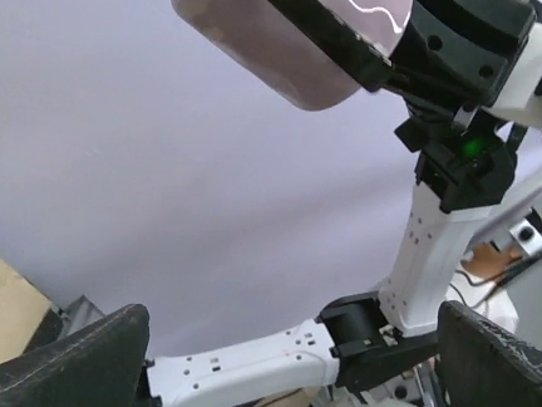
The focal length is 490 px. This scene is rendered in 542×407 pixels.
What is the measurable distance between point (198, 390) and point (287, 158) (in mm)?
369

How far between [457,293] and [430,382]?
134 millimetres

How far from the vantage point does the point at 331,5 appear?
0.674 ft

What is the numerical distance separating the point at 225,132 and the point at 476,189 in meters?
0.400

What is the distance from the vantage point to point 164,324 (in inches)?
31.87

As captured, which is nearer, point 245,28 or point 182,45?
point 245,28

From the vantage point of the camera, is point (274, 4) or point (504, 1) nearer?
point (274, 4)

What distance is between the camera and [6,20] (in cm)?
63.5

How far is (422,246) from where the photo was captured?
18.43 inches

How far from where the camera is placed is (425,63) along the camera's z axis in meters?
0.272

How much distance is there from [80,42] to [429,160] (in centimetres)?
47.3

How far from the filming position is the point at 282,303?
0.823 meters

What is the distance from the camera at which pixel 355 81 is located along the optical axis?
220 mm

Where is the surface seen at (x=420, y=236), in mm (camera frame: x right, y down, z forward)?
(147, 33, 465)

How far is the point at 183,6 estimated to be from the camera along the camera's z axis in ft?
0.727

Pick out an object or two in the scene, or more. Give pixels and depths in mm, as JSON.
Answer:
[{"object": "held cup", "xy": [272, 35], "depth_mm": 217}]

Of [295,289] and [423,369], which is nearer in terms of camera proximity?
[423,369]

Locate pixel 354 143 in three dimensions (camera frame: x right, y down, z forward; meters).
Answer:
(0.127, -0.090, 0.737)
